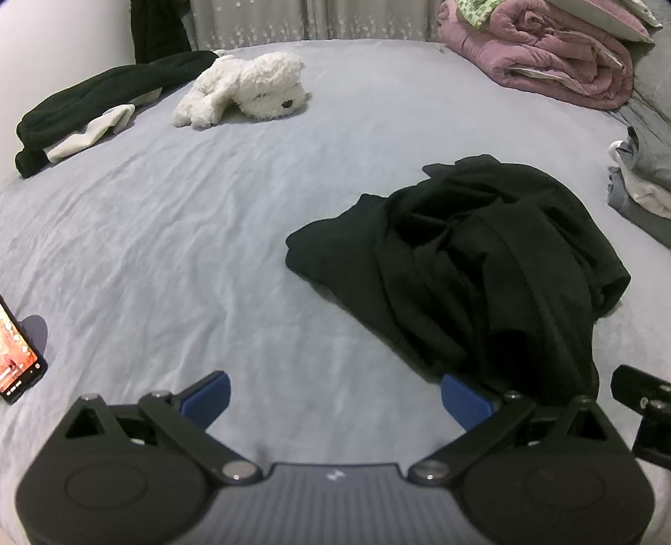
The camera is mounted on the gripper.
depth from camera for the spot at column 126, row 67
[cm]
63.4 centimetres.
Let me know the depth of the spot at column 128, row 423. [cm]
7.5 centimetres.
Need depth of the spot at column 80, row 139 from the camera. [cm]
57.2 centimetres.
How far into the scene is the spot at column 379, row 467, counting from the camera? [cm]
5.9 centimetres.
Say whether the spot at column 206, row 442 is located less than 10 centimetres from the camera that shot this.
Yes.
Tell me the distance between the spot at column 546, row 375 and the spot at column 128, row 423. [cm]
19.7 centimetres.
